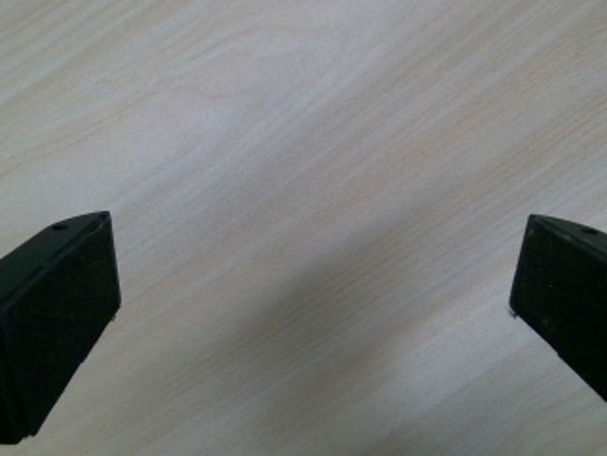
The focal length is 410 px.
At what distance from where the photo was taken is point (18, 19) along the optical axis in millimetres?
162

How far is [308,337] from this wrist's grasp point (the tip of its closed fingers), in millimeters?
45

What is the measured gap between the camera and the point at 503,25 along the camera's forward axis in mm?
154

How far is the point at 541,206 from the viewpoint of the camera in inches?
5.76

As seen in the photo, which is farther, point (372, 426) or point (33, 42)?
point (33, 42)

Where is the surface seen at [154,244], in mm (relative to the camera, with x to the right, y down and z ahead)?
(-56, 6, 150)

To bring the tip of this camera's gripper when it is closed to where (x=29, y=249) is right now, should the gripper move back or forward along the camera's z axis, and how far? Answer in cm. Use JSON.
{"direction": "back", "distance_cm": 4.0}

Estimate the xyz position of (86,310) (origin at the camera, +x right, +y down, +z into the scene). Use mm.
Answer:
(-43, 16, 79)

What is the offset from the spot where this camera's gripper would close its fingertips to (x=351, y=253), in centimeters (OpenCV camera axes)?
(1.2, 0.3, 3.4)

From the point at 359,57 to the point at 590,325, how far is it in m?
0.116

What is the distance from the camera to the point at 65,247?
0.073 meters

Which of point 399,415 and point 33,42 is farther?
point 33,42

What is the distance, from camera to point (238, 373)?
0.144 metres

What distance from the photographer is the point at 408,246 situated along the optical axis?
0.147 metres

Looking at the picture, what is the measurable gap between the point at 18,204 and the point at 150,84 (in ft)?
0.229

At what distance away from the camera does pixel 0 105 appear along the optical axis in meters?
0.159

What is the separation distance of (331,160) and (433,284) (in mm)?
57

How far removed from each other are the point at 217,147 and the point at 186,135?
0.013m

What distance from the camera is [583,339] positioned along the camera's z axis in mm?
81

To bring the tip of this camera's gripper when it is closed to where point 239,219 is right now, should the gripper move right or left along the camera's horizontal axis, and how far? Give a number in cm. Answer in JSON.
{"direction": "left", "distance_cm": 2.9}

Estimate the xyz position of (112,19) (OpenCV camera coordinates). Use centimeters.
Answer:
(-7.7, -8.4, 16.0)

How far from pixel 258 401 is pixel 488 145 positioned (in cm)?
12.2

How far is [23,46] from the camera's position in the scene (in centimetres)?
16.1
